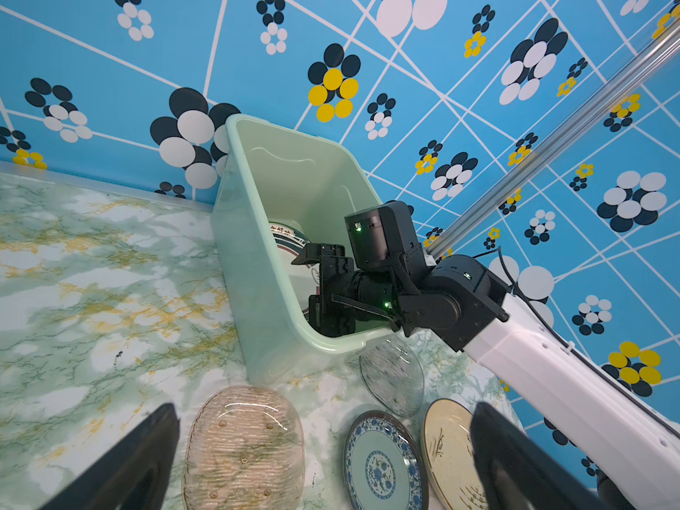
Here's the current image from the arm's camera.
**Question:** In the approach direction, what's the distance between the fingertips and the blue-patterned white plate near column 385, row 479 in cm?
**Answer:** About 18.5 cm

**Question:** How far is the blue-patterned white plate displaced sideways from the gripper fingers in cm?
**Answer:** 9.5 cm right

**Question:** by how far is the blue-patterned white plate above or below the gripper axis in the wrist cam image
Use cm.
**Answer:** 39.2 cm down

